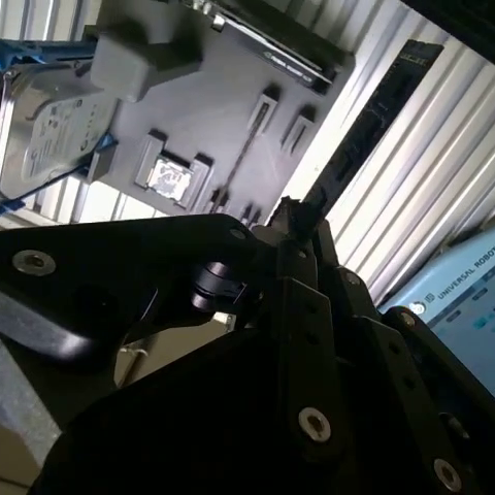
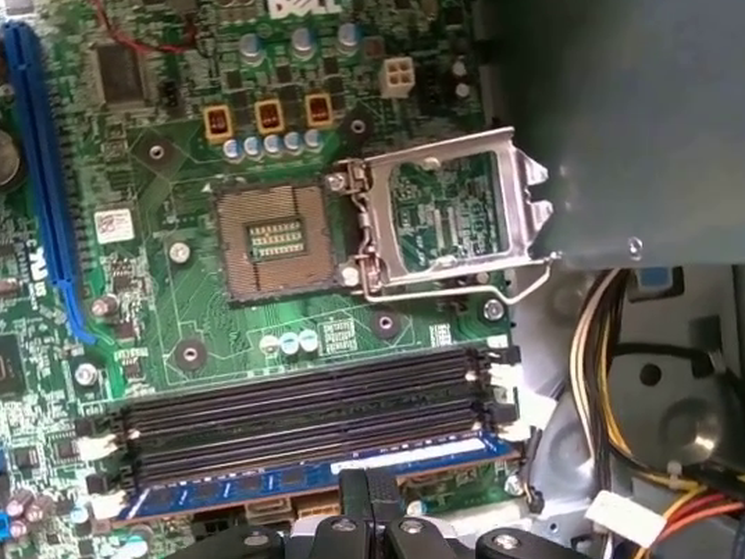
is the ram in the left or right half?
left
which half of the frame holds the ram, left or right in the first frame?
right
